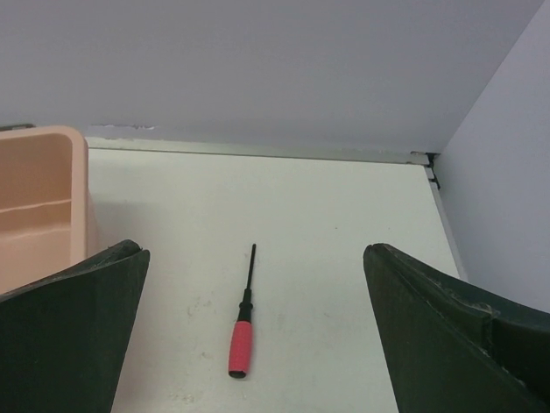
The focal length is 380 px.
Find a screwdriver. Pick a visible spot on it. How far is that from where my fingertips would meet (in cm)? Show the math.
Where the fingertips would meet: pixel (253, 248), depth ≈ 14.9 cm
Screwdriver: pixel (240, 353), depth ≈ 38.9 cm
Ahead = object depth - fingertip depth = 38.9 - 14.9 = 24.0 cm
Right of the fingertips ≈ -1.9 cm
Down from the fingertips ≈ 13.7 cm
Straight-line distance = √(ahead² + right² + down²) = √(24.0² + (-1.9)² + 13.7²) = 27.7 cm
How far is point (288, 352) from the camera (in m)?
0.414
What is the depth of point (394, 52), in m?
0.468
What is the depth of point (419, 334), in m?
0.101
